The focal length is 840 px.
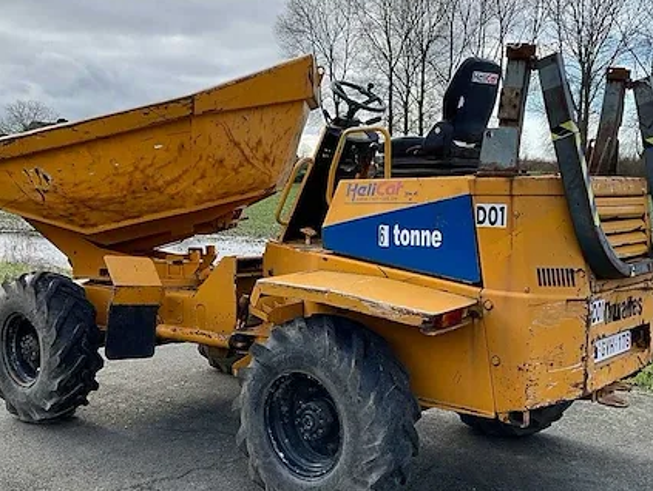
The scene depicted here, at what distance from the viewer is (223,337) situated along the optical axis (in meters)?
5.06

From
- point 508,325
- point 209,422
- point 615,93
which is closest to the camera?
point 508,325

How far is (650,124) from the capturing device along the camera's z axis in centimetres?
452

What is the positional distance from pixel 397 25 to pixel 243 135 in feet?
111

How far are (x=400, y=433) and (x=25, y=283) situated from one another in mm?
2933

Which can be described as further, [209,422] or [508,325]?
[209,422]

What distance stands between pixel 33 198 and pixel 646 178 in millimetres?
3752

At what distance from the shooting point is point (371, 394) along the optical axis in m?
3.72

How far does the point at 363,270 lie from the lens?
4.20 m

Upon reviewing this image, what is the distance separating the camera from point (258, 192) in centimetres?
497

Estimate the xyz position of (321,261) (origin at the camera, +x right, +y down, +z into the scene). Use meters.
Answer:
(-0.02, 0.09, 4.46)

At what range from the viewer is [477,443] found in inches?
203

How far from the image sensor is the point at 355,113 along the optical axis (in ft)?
16.4

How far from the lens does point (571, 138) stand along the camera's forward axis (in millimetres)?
3591

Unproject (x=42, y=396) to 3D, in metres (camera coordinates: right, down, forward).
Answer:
(-1.79, 0.95, 5.33)

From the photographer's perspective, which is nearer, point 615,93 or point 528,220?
point 528,220

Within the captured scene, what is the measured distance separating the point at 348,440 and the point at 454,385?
0.55 meters

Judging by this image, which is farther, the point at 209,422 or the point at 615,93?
the point at 209,422

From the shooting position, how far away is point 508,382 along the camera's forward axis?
366 cm

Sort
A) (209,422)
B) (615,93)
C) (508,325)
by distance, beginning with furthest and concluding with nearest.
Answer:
(209,422)
(615,93)
(508,325)

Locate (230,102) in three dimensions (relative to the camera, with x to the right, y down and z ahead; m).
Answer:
(-0.53, -0.79, 4.73)

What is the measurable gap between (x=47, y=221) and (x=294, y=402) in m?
2.50

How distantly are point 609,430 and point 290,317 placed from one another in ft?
8.10
